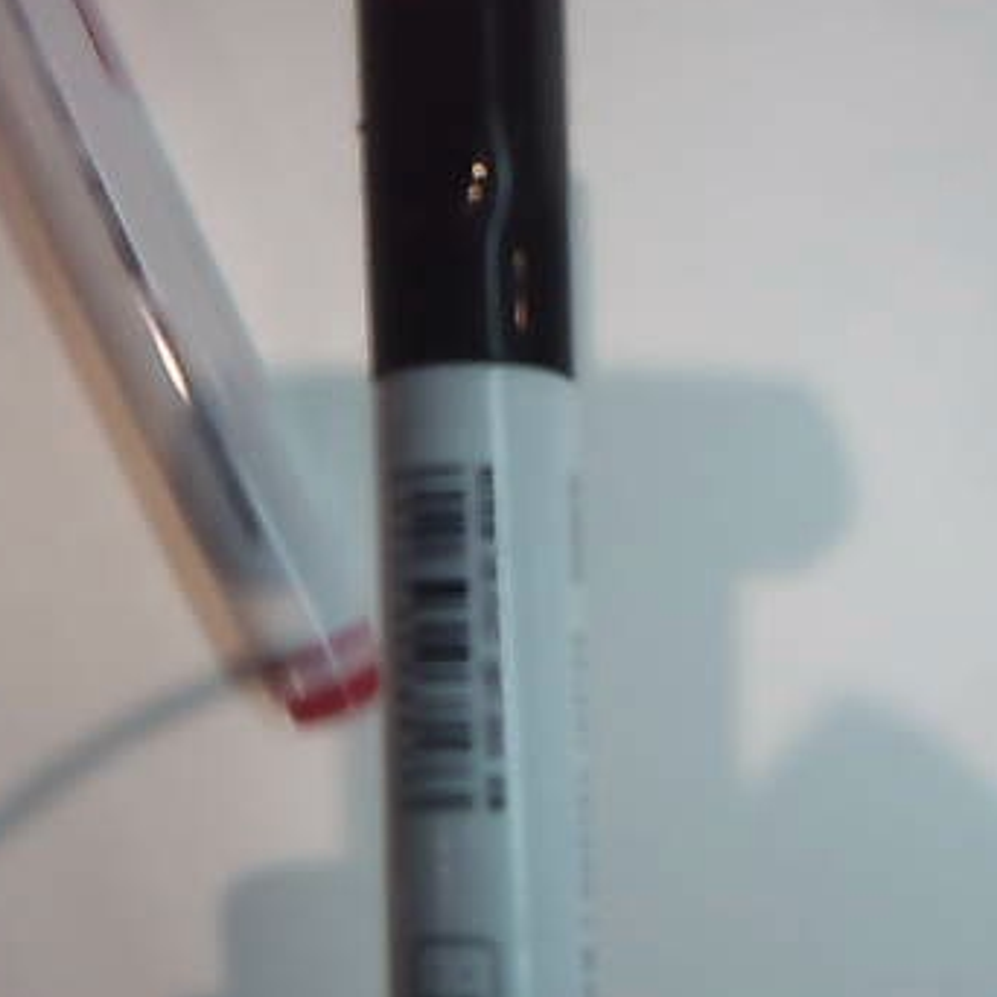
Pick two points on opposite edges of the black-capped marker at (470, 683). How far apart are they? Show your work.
Real size ≈ 1.4 cm
Endpoints: (385, 686), (575, 680)
Size in pixels = √((575 - 385)² + (686 - 680)²) = 190 px
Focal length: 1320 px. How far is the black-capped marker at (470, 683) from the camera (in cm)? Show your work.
Distance from the camera = focal length · real size / size in pixels = 1320 · 1.4 / 190 = 9.7 cm
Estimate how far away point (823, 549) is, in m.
0.196
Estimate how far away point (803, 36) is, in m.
0.182
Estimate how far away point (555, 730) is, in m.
0.097
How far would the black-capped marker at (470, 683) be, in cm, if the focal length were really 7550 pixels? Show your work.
Distance from the camera = focal length · real size / size in pixels = 7550 · 1.4 / 190 = 55.6 cm
